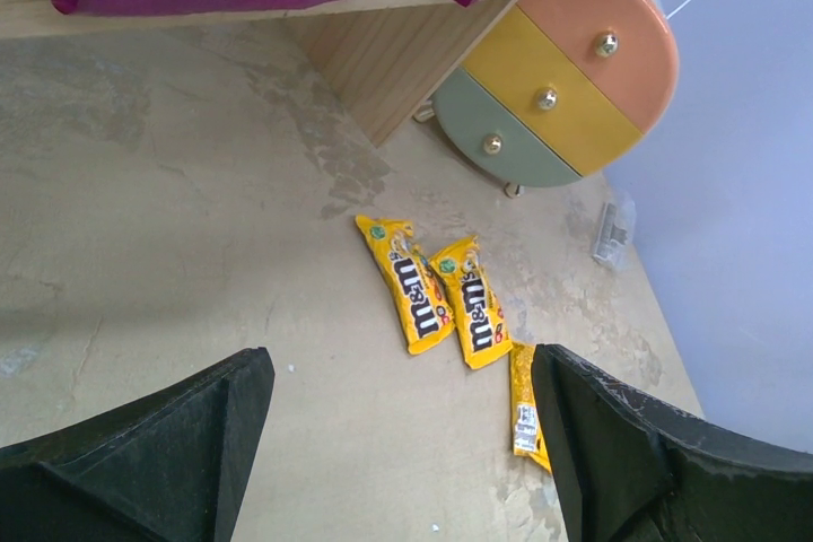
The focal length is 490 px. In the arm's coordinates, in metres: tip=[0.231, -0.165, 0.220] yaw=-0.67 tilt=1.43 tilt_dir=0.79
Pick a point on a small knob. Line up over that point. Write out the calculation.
Small knob: pixel (609, 42)
Spot straight below the gripper: (210, 467)
Offset right in the picture ≈ 0.209 m
Offset up in the picture ≈ 0.352 m
Picture right, in the arm's axes = (cos(yaw), sin(yaw)) = (cos(-0.67), sin(-0.67)) = (0.784, -0.621)
Picture up, in the arm's axes = (-sin(yaw), cos(yaw)) = (0.621, 0.784)
Move = offset right × picture right + offset up × picture up = 0.209 × (0.784, -0.621) + 0.352 × (0.621, 0.784) = (0.382, 0.146) m
Goal = tip + move = (0.231, -0.165) + (0.382, 0.146) = (0.613, -0.019) m
Length of the move = √(0.382² + 0.146²) = 0.409 m
Lined up already (within 0.02 m)? 0.409 ≥ 0.02, so no
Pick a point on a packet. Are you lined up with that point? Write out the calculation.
Packet: pixel (412, 285)
Spot straight below the gripper: (210, 467)
Offset right in the picture ≈ 0.131 m
Offset up in the picture ≈ 0.165 m
Picture right, in the arm's axes = (cos(yaw), sin(yaw)) = (cos(-0.67), sin(-0.67)) = (0.784, -0.621)
Picture up, in the arm's axes = (-sin(yaw), cos(yaw)) = (0.621, 0.784)
Move = offset right × picture right + offset up × picture up = 0.131 × (0.784, -0.621) + 0.165 × (0.621, 0.784) = (0.205, 0.048) m
Goal = tip + move = (0.231, -0.165) + (0.205, 0.048) = (0.436, -0.117) m
Length of the move = √(0.205² + 0.048²) = 0.211 m
Lined up (within 0.02 m)? 0.211 ≥ 0.02, so no
